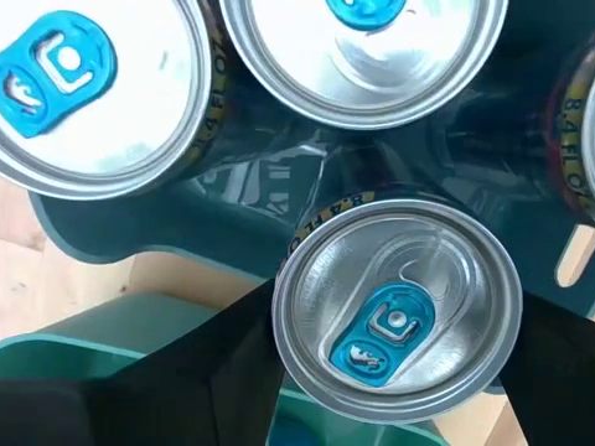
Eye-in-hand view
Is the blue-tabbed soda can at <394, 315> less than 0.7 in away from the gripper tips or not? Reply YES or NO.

NO

